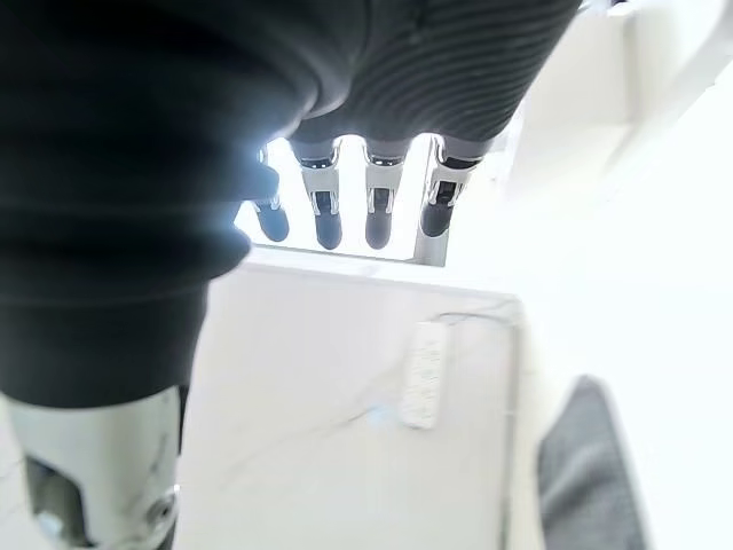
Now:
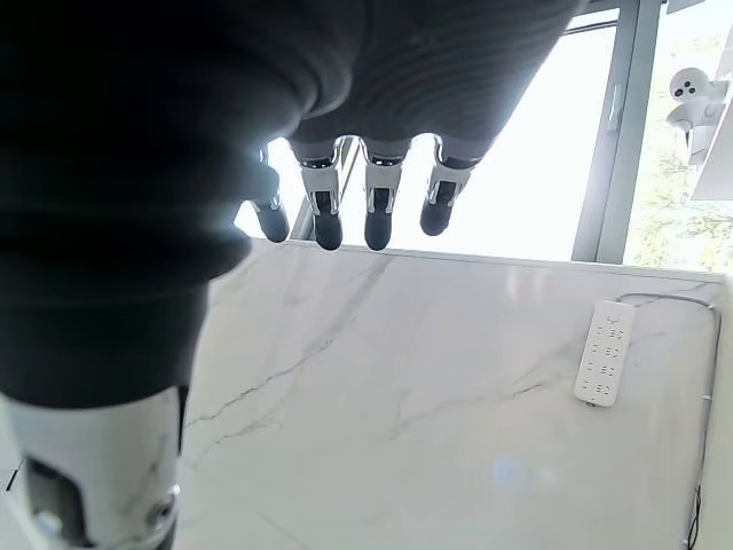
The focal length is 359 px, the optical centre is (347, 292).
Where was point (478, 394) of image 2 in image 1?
[312, 428]
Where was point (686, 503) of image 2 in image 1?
[494, 517]
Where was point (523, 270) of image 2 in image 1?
[354, 289]
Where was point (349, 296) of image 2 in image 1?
hidden
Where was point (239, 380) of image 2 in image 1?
hidden
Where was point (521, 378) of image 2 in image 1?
[353, 406]
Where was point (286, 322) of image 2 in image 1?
hidden
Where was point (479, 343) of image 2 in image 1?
[312, 371]
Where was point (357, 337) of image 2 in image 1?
hidden
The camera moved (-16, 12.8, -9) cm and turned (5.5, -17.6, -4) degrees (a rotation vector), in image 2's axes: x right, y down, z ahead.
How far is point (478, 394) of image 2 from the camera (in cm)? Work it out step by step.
Match in image 1: (312, 428)
Lens distortion: small
Corrected for the turn = (312, 428) rotated by (-5.5, 17.6, 4) degrees = (413, 472)
Shift in y = 472 − 394 = 78 px
Pixels from centre = 472 − 292 = 180 px
Depth = (focal length × move down − pixels from centre × move ahead) / shift = (359 × 12.8 − 180 × (-9)) / 78 = (4595.2 − (-1620)) / 78 = 6215.2 / 78 = 79.7 cm
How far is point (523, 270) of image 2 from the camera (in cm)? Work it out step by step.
Match in image 1: (354, 289)
Lens distortion: small
Corrected for the turn = (354, 289) rotated by (-5.5, 17.6, 4) degrees = (468, 329)
Shift in y = 329 − 270 = 59 px
Pixels from centre = 329 − 292 = 37 px
Depth = (focal length × move down − pixels from centre × move ahead) / shift = (359 × 12.8 − 37 × (-9)) / 59 = (4595.2 − (-333)) / 59 = 4928.2 / 59 = 83.5 cm
